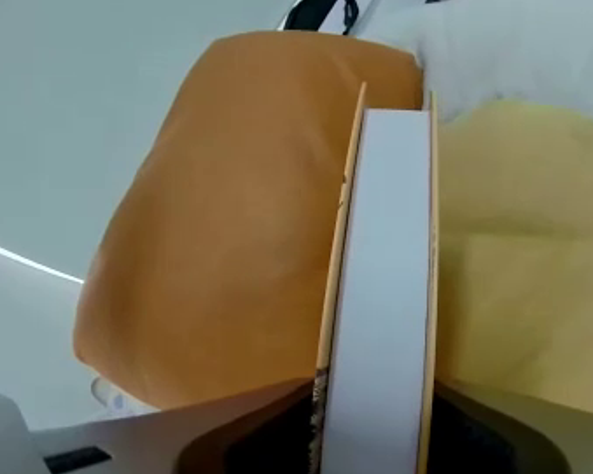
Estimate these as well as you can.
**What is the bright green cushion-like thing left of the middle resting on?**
The cushion-like thing left of the middle is orange-brown, not bright green, and it appears to rest on a pale surface.

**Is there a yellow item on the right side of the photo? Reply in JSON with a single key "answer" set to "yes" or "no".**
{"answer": "yes"}

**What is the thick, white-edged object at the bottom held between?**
It is held between the two jaws of the gripper.

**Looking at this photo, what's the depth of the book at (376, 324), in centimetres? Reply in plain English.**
Estimated at 7.5 cm.

